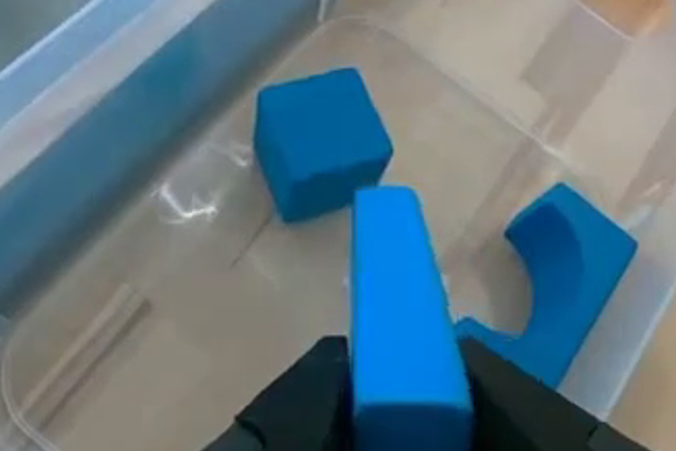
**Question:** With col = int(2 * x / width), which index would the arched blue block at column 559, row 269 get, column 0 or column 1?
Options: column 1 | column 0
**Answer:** column 1

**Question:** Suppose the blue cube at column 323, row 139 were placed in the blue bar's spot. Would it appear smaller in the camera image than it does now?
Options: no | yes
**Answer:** no

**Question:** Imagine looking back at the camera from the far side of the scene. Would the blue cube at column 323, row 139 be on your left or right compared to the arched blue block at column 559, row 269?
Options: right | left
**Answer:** right

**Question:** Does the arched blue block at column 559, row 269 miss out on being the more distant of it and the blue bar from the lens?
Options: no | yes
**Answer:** no

